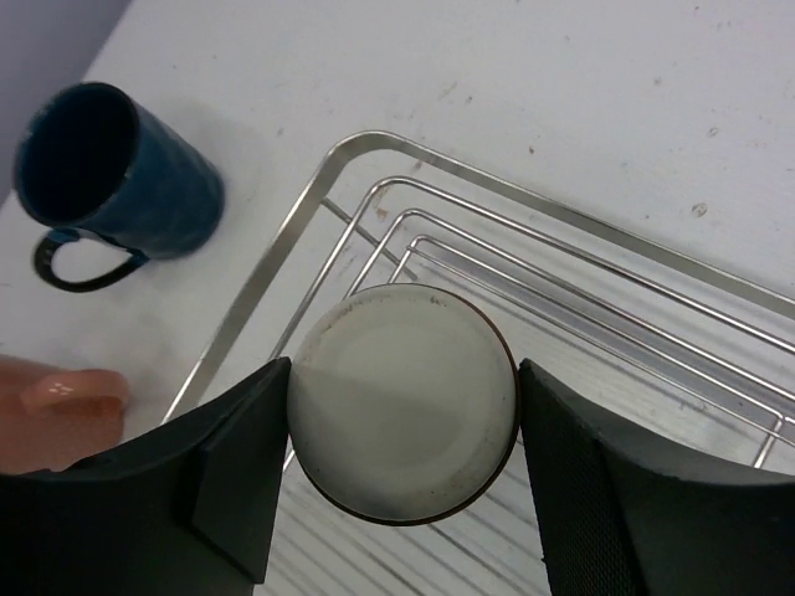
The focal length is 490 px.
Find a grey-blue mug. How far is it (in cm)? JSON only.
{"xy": [103, 173], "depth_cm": 31.9}
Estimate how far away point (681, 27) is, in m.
0.285
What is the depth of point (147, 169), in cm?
26.8
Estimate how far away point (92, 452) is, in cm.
30.1
